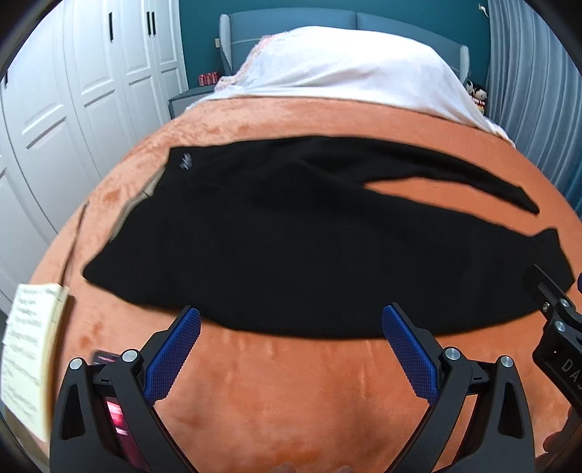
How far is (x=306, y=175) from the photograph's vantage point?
0.288m

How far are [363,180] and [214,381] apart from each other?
31.5cm

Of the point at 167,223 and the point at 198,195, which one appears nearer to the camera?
the point at 167,223

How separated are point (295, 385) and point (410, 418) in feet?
0.318

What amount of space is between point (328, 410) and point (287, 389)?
0.035 m

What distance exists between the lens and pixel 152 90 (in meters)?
1.073

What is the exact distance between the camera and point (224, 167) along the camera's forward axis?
34.4cm

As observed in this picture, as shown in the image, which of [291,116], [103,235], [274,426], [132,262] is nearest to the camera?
[274,426]

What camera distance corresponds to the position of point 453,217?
25.7 cm

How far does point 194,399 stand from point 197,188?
0.910 feet

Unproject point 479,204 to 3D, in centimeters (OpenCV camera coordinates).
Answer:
(34.0, -7.1, 29.7)

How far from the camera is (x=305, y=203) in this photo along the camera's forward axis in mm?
277

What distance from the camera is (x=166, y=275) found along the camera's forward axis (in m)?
0.204

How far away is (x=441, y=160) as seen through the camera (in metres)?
0.351

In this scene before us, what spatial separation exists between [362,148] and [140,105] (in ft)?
4.859

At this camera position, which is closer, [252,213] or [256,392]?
[256,392]

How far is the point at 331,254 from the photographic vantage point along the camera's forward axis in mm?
224

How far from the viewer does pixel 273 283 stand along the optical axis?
203mm

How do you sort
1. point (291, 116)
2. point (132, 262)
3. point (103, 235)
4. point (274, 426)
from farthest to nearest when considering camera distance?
point (291, 116) → point (103, 235) → point (132, 262) → point (274, 426)

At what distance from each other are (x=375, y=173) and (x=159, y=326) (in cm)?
35.7

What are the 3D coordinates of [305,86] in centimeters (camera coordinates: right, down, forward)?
(5.8, -68.6, 80.1)

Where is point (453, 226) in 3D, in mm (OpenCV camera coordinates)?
(216, -23, 245)
